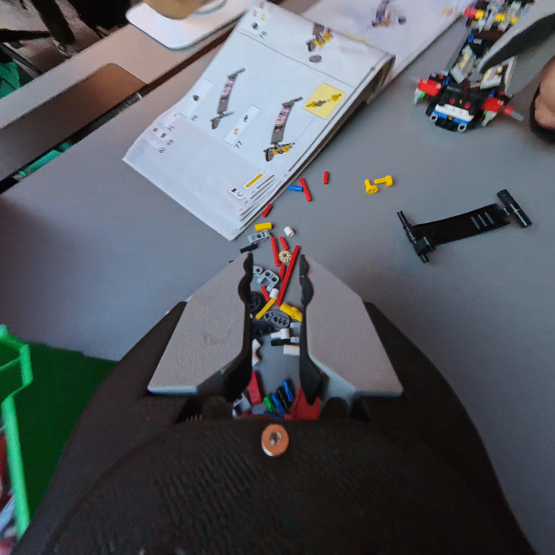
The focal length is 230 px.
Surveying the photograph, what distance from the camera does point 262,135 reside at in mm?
269

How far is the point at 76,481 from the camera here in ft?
0.15

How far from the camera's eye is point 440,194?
0.793 feet

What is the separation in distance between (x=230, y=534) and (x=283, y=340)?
0.521 feet

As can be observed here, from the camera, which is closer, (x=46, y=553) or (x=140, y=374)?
(x=46, y=553)

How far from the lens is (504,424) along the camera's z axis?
0.555ft

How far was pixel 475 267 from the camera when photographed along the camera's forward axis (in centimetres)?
21.2

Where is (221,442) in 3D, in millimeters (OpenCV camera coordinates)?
(-12, 35, 49)

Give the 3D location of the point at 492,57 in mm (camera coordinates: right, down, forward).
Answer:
(147, -150, 159)

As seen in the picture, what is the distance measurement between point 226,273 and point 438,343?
0.607 ft

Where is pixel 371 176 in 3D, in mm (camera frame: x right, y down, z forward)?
(103, -111, 256)

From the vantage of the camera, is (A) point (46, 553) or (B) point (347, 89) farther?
(B) point (347, 89)

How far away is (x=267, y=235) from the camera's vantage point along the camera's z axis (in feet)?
0.76

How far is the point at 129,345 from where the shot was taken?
0.21 meters

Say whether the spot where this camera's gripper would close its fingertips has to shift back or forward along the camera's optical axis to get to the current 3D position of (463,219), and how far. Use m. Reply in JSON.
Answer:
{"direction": "forward", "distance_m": 0.074}

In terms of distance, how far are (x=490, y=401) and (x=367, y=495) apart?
20.2cm

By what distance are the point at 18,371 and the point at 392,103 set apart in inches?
17.07

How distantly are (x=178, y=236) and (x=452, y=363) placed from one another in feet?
0.90

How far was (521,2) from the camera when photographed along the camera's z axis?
293 mm

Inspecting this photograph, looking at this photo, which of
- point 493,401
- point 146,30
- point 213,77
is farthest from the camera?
point 146,30

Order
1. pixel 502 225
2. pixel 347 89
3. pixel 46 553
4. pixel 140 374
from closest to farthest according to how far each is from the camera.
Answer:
pixel 46 553 < pixel 140 374 < pixel 502 225 < pixel 347 89

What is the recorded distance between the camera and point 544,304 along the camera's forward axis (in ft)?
0.65

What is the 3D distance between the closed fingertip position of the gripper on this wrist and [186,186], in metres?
0.18

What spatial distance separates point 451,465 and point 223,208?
249 mm

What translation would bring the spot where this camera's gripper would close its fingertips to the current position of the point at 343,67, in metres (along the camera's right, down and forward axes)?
(0.075, -0.223, 0.111)

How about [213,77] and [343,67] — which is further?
[213,77]

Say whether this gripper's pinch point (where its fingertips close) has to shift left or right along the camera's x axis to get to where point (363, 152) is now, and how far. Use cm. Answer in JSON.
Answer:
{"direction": "right", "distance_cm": 10.0}
